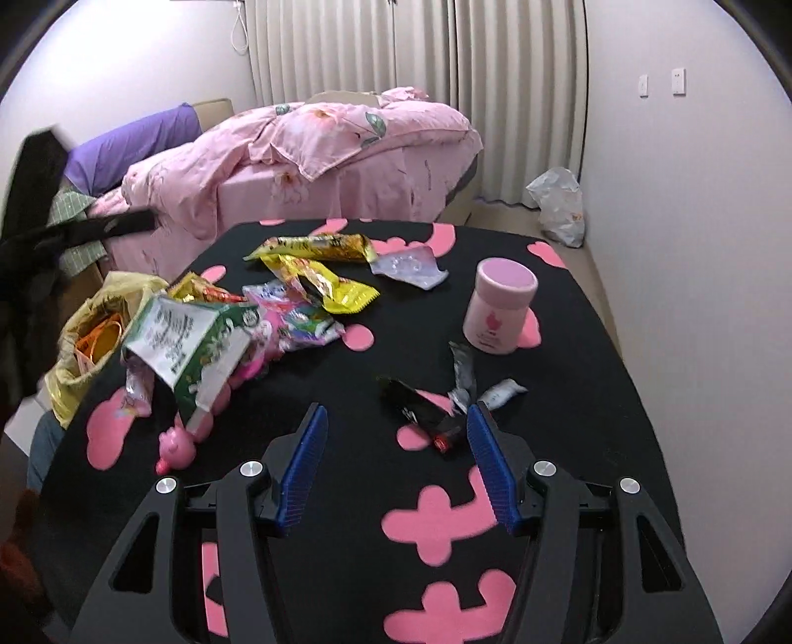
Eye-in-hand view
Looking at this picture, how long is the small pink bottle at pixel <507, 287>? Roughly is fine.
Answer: about 8 cm
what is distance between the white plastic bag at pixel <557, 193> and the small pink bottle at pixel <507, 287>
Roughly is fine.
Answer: about 163 cm
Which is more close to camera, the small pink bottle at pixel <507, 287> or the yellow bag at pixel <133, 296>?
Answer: the small pink bottle
